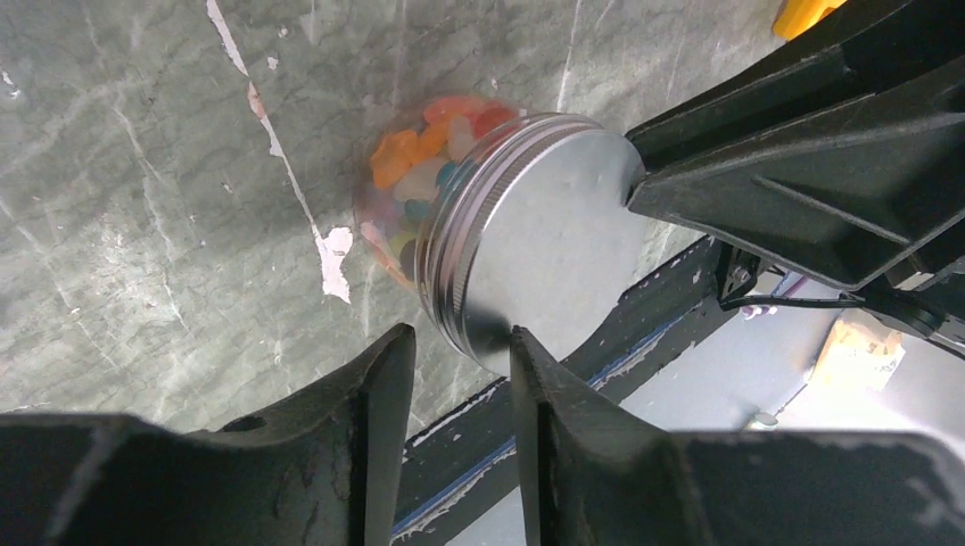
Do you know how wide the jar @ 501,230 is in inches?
Roughly 2.8 inches.
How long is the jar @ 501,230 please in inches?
Roughly 3.9 inches.
